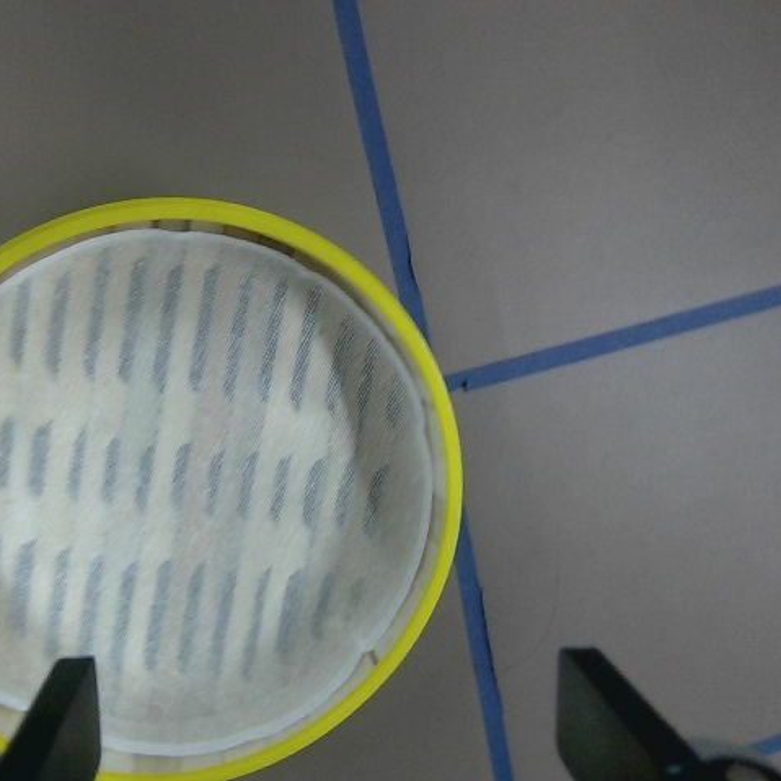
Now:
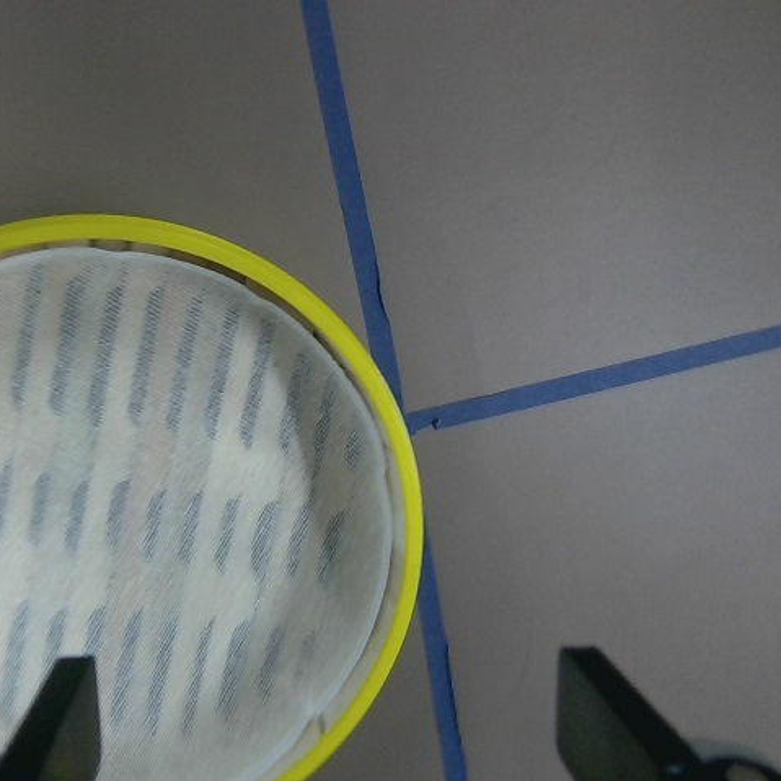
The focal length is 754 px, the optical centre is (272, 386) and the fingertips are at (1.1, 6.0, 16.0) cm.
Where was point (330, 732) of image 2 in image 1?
[381, 664]
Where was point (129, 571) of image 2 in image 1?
[193, 526]
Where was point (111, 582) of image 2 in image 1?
[177, 537]
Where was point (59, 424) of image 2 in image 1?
[128, 393]
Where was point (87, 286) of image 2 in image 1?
[151, 265]
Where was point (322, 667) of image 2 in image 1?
[370, 608]
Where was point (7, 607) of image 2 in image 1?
[84, 561]
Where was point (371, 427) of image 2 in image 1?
[411, 387]
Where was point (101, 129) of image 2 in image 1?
[154, 122]
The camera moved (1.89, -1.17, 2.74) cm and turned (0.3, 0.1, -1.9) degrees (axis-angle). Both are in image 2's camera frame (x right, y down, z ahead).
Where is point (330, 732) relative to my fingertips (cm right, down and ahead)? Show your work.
Same point in image 1: (381, 664)
Lens distortion: small
With the camera's turn undone = (381, 664) rotated by (-0.3, -0.1, 1.9) degrees = (371, 672)
Shift in y = 672 - 732 = -60 px
Pixels from centre = 672 - 386 = 286 px
Depth = (focal length * move down - pixels from centre * move ahead) / shift = (754 * (-1.17) - 286 * 2.74) / (-60) = (-882.18 - 783.64) / (-60) = -1665.82 / (-60) = 27.8 cm
Right of the camera = (x - centre x) * depth / focal length = (330 - 272) * 27.8 / 754 = 2.1 cm
Down from the camera = (y - centre y) * depth / focal length = (732 - 386) * 27.8 / 754 = 12.8 cm
Offset = (right, down, depth) - fingertips = (2.1, 12.8, 27.8) - (1.1, 6.0, 16.0) = (1.0, 6.8, 11.8) cm
Is that point where the fingertips would close? no
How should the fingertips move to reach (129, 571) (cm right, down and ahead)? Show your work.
Same point in image 1: (193, 526)
Lens distortion: small
With the camera's turn undone = (193, 526) rotated by (-0.3, -0.1, 1.9) degrees = (187, 527)
Shift in x = 187 - 129 = 58 px
Pixels from centre = 187 - 272 = -85 px
Depth = (focal length * move right - pixels from centre * move ahead) / shift = (754 * 1.89 - (-85) * 2.74) / 58 = (1425.06 - (-232.9)) / 58 = 1657.96 / 58 = 28.6 cm
Right of the camera = (x - centre x) * depth / focal length = (129 - 272) * 28.6 / 754 = -5.4 cm
Down from the camera = (y - centre y) * depth / focal length = (571 - 386) * 28.6 / 754 = 7.0 cm
Offset = (right, down, depth) - fingertips = (-5.4, 7.0, 28.6) - (1.1, 6.0, 16.0) = (-6.5, 1.0, 12.6) cm
Is that point where the fingertips would close? no
